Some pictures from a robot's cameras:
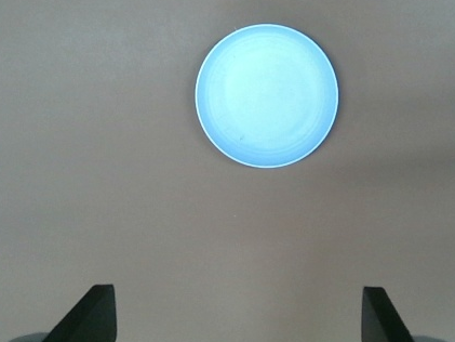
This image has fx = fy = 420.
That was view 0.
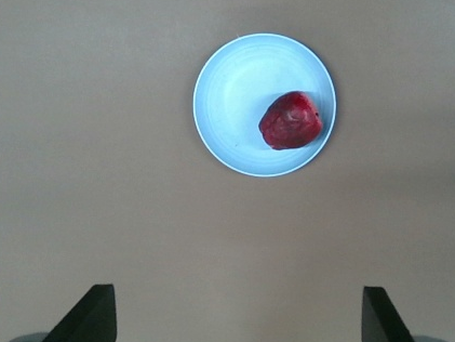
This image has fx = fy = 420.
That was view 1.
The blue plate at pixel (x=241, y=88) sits 591 mm from the camera.
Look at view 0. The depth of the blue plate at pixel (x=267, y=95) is 591 mm.
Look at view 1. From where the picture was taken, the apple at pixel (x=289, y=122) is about 534 mm away.
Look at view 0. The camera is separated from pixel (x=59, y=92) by 630 mm.
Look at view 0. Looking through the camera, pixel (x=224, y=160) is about 628 mm away.
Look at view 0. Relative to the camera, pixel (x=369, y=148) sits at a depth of 598 mm.
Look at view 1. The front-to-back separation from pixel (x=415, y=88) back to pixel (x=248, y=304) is 118 mm.
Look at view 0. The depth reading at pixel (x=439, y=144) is 585 mm.
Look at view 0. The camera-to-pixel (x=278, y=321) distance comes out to 687 mm.
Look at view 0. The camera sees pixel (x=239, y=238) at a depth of 657 mm.
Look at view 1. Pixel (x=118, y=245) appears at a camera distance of 685 mm.
